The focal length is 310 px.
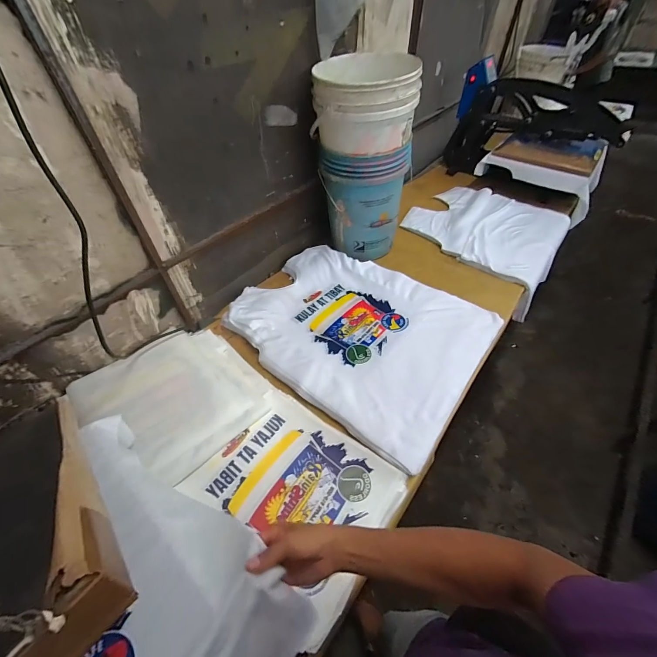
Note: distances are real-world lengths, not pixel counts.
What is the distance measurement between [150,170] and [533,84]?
177.0cm

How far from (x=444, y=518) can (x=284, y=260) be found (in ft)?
4.342

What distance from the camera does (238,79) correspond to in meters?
0.777

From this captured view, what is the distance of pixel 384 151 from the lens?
89.5cm

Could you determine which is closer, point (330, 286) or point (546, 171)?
point (330, 286)

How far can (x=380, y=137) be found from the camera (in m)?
0.897

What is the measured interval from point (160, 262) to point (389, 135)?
2.369 feet

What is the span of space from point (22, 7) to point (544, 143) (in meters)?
1.896

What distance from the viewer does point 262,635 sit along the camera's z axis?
41.1cm

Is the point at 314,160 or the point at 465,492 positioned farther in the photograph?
the point at 465,492

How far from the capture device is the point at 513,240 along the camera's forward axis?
49.05 inches

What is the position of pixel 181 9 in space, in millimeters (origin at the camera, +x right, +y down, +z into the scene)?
(-293, -637, 623)

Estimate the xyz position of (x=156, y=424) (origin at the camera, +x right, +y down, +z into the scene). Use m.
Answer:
(-0.395, 0.221, 0.716)

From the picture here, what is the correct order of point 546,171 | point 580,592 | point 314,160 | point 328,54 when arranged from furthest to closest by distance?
point 546,171 > point 314,160 > point 328,54 > point 580,592

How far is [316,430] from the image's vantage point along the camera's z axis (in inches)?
29.84

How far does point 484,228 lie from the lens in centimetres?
131.2

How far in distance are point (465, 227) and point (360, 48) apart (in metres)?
0.748

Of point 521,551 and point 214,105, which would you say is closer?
point 521,551

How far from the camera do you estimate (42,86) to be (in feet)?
1.720

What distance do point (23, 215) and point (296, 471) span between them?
0.737 metres

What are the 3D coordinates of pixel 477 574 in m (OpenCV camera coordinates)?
(0.168, 0.278, 0.352)

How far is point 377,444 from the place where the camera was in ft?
2.371

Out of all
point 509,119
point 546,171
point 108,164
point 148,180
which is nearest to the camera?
point 108,164
